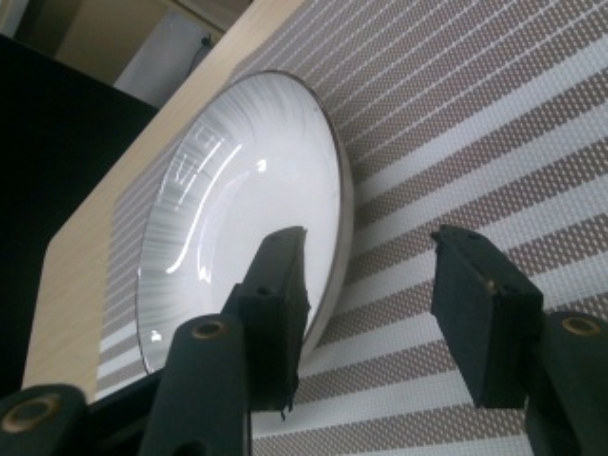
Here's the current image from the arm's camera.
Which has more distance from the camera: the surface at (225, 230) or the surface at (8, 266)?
surface at (8, 266)
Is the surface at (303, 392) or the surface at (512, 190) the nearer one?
surface at (512, 190)
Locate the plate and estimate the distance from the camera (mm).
(225, 208), 271 millimetres
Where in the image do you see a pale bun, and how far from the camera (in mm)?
can't see any pale bun
